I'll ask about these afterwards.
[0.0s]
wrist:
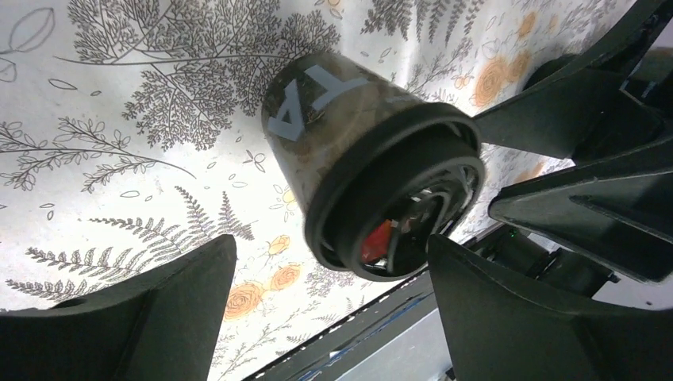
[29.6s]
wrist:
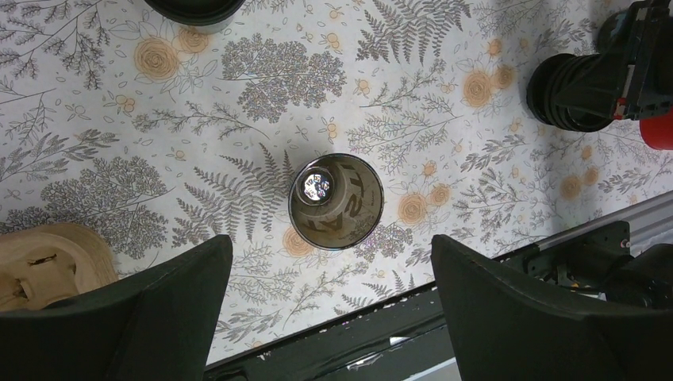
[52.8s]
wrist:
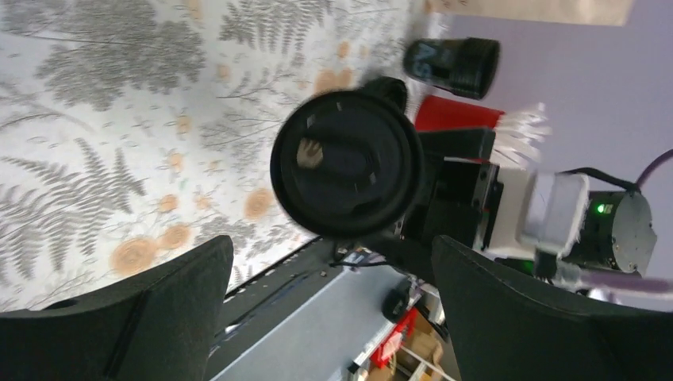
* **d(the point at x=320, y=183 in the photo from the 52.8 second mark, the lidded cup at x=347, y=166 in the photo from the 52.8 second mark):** 0.017 meters.
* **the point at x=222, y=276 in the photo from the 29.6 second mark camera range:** 0.135 meters.
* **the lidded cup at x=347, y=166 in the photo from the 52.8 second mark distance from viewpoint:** 0.180 meters.
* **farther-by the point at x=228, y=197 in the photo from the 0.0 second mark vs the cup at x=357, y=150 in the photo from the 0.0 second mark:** 0.097 meters.
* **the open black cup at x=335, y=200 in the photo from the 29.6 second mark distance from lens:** 0.392 meters.
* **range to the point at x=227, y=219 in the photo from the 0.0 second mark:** 0.222 meters.
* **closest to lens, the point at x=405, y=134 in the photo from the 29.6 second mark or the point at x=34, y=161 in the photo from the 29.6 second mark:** The point at x=34, y=161 in the photo from the 29.6 second mark.
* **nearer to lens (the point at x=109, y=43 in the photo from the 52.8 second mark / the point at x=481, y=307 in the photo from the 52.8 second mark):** The point at x=481, y=307 in the photo from the 52.8 second mark.
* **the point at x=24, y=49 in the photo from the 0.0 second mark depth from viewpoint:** 0.127 meters.
